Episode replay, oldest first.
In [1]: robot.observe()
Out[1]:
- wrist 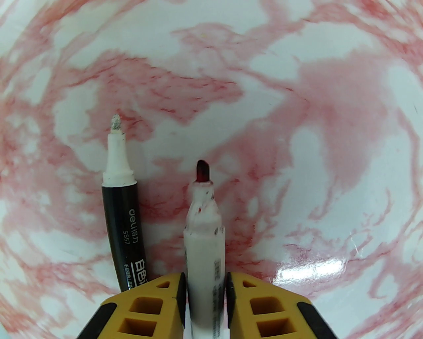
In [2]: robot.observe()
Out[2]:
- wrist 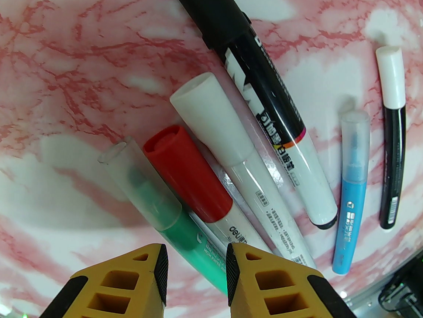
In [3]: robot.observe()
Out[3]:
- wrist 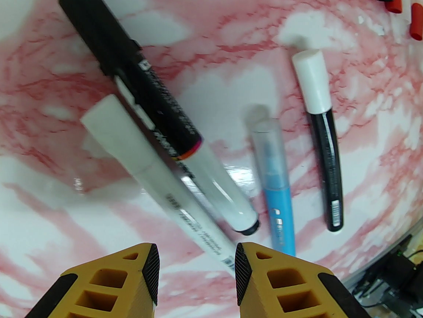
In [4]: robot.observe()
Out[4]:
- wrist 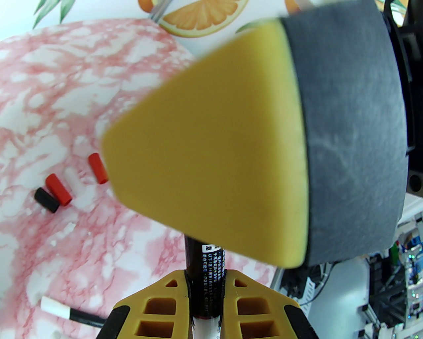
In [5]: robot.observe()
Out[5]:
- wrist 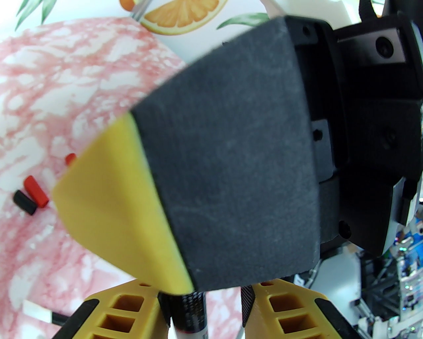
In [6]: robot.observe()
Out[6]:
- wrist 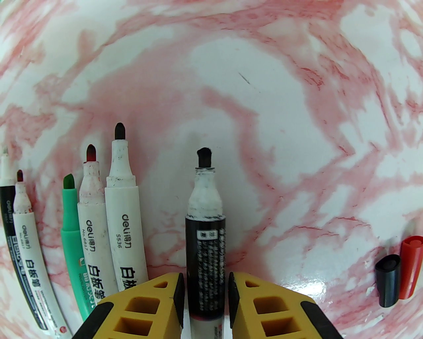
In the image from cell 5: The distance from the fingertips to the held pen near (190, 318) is 2.1 centimeters.
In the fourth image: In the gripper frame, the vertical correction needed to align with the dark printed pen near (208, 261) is 2.2 centimeters up.
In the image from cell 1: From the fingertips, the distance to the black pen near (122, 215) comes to 4.1 centimeters.
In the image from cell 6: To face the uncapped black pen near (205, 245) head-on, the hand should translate 0.5 centimeters right and 2.4 centimeters up.
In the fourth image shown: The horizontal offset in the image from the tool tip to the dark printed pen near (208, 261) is 0.6 centimeters right.
